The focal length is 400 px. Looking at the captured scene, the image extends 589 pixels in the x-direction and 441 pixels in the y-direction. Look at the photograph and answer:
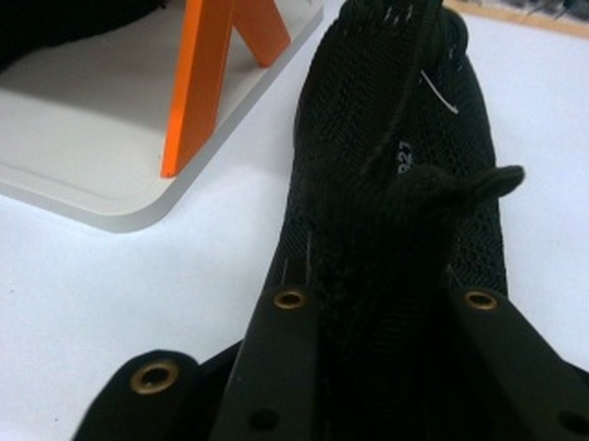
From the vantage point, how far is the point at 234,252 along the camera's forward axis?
181mm

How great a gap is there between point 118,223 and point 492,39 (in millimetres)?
306

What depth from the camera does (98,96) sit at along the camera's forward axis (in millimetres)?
241

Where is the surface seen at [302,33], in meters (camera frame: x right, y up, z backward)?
(0.006, 0.138, -0.294)

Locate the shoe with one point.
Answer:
(392, 184)

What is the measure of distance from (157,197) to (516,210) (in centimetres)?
17.6

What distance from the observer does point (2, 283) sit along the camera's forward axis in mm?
172

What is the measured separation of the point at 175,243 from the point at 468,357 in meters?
0.148

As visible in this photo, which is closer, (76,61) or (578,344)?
(578,344)

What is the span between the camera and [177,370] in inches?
2.44

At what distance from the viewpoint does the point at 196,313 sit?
0.534 feet

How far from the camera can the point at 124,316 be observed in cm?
16.2

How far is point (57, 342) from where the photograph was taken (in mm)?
156

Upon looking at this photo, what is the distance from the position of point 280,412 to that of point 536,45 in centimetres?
36.3

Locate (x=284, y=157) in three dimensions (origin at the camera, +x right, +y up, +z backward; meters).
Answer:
(-0.005, 0.035, -0.219)

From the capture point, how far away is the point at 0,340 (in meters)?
0.156

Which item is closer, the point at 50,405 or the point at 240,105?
the point at 50,405

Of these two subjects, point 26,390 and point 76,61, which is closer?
point 26,390
